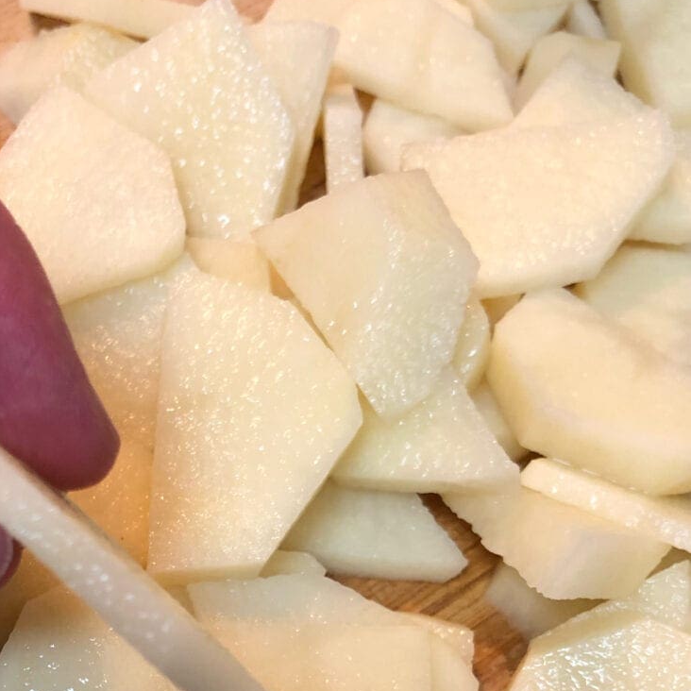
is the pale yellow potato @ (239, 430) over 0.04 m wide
no
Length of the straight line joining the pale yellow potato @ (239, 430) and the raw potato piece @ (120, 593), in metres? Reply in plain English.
The estimated distance from the raw potato piece @ (120, 593) to the pale yellow potato @ (239, 430) is 0.065 m.
